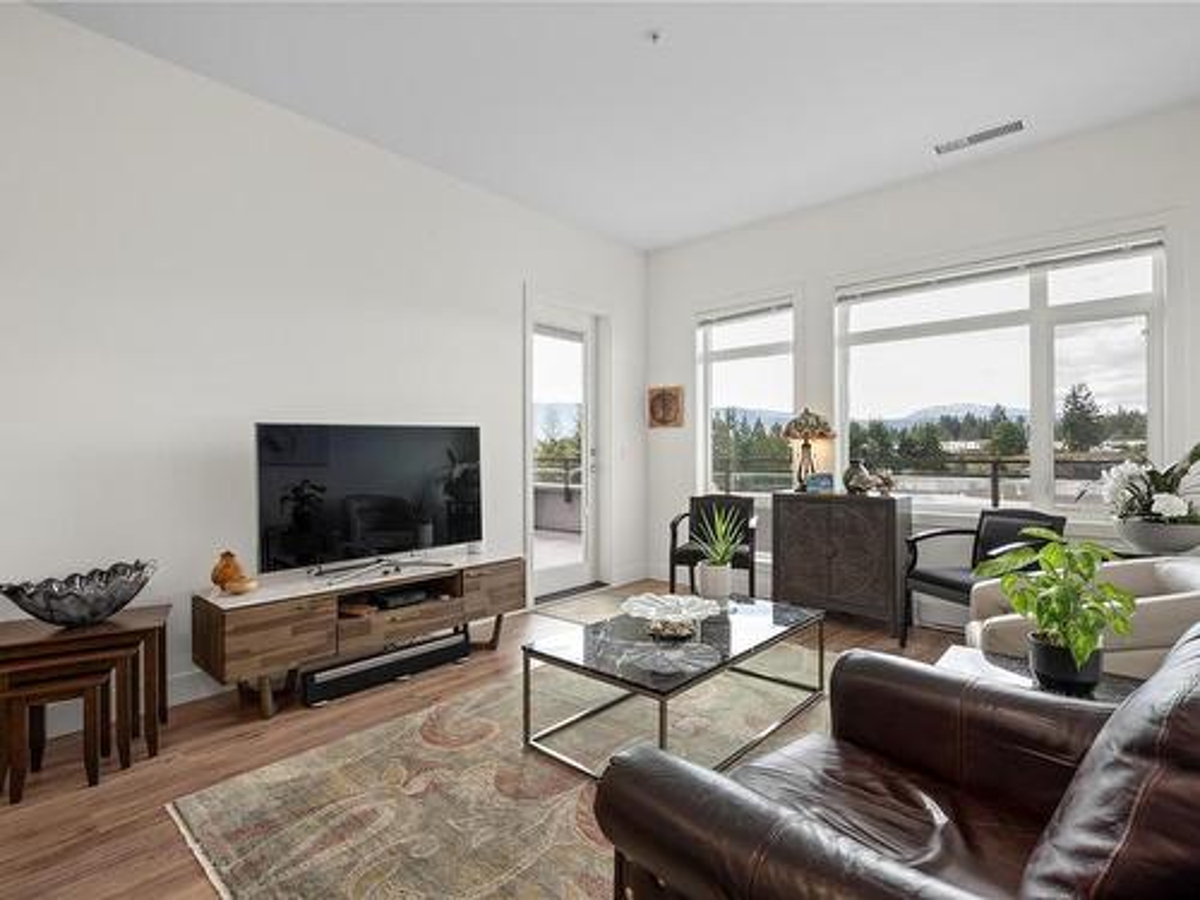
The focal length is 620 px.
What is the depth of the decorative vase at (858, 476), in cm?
403.5
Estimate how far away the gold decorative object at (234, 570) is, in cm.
279.3
